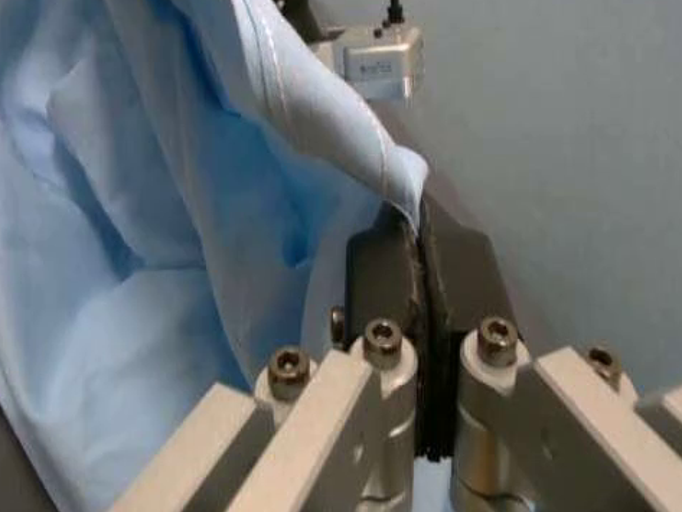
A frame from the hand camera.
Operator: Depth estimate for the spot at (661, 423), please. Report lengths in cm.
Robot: 6.7 cm.
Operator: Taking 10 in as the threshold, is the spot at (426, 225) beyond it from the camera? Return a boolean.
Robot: False
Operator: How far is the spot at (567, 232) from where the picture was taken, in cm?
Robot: 57.5 cm.
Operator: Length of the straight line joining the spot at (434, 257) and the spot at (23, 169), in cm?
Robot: 22.5 cm.
